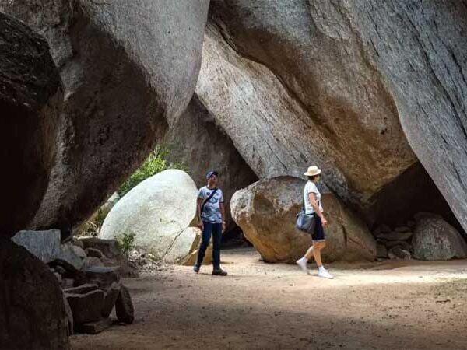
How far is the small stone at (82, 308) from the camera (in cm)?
452.3
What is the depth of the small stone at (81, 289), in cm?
468.8
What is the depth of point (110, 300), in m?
4.832
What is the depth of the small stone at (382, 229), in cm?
1189.8
